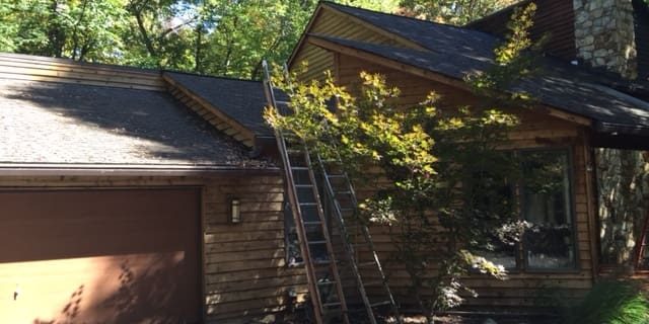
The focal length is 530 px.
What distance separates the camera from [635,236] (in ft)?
37.1

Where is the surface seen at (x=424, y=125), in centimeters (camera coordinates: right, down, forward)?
(119, -44, 637)

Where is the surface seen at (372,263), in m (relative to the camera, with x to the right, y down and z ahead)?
(0.64, 1.36, 7.11)

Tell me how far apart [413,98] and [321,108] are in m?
2.52

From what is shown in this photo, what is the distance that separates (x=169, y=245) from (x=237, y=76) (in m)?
15.1

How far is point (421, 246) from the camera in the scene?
21.6ft

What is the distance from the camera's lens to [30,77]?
29.9 feet

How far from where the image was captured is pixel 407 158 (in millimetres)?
5738

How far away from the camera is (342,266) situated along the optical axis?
8578 mm

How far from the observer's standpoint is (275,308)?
321 inches

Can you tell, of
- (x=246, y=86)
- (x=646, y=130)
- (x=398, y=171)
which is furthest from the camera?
(x=246, y=86)

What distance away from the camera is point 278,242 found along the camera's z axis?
328 inches

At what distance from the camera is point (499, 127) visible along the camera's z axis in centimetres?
621

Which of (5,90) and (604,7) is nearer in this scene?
(5,90)

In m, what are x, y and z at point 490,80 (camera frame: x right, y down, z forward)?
(2.01, -0.99, 6.46)

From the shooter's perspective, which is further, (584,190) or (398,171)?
(584,190)

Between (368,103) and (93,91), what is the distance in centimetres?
553

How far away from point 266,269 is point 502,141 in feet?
13.0

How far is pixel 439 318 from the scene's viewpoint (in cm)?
763

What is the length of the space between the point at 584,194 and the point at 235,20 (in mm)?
16454

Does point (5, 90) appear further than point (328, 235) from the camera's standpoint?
Yes

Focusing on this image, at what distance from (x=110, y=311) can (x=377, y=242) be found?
13.1 ft

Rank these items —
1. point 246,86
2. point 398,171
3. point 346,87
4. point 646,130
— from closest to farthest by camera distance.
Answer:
point 398,171 < point 646,130 < point 346,87 < point 246,86
